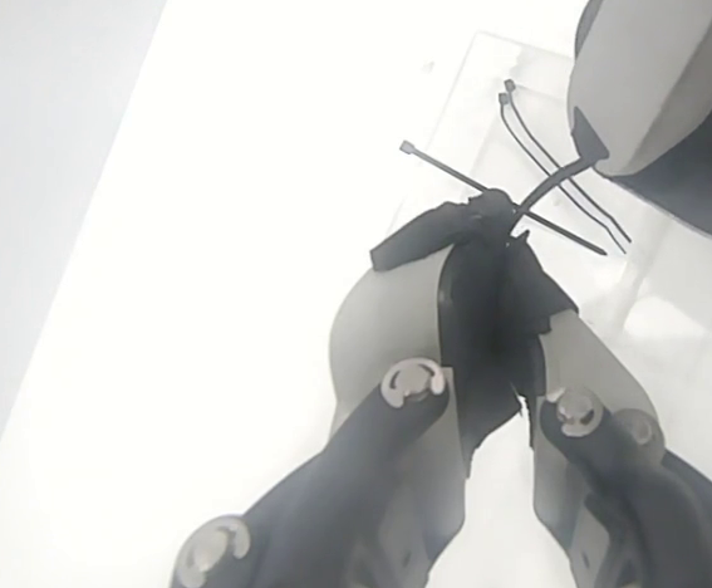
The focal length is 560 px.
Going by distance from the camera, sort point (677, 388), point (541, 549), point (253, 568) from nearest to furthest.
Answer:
point (253, 568) → point (677, 388) → point (541, 549)

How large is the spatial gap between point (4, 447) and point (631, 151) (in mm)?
435

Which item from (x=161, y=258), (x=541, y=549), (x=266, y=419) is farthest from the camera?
(x=161, y=258)

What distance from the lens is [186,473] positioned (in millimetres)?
334

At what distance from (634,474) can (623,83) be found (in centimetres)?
5.7

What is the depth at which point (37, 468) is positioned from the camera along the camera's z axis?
1.308 feet

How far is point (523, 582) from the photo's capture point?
0.749ft

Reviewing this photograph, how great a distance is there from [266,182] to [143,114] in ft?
0.346

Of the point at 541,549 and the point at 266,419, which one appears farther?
the point at 266,419

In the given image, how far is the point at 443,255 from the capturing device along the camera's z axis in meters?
0.120

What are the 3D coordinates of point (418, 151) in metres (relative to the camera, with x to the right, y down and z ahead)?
(0.033, -0.070, 0.269)

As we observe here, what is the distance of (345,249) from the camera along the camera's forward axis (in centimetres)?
28.9

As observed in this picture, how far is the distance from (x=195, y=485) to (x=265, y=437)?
5.1 cm

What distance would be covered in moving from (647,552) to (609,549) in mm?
10

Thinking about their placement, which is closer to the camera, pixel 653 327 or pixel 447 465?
pixel 447 465

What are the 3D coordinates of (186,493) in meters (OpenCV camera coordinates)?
(-0.080, 0.102, 0.332)

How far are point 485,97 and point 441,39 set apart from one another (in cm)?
4.0

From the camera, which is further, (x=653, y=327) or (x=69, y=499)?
(x=69, y=499)

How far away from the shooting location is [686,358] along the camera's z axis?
0.646 ft

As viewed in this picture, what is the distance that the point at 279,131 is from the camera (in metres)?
0.318

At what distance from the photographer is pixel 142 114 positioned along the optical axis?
1.234ft

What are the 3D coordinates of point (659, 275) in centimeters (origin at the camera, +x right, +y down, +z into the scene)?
(12.4, -0.7, 20.4)

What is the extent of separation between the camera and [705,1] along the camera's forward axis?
0.056m
